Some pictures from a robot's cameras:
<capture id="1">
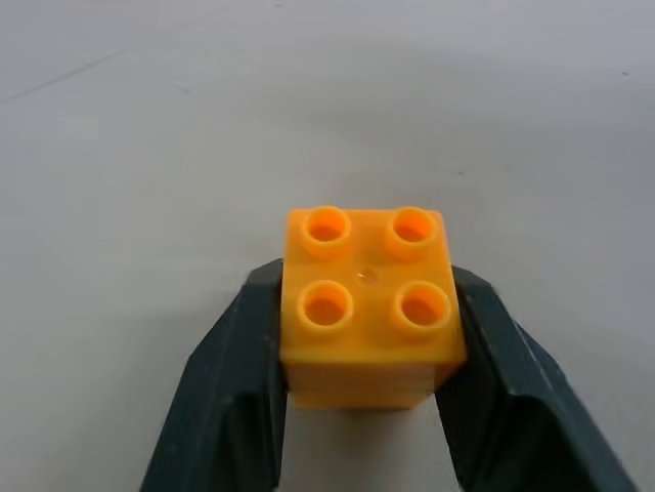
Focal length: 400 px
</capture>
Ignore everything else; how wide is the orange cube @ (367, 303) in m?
About 0.031 m.

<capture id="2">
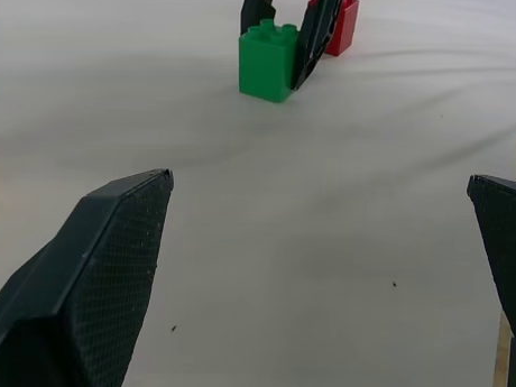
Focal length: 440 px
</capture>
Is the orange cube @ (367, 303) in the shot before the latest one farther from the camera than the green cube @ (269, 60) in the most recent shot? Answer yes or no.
No.

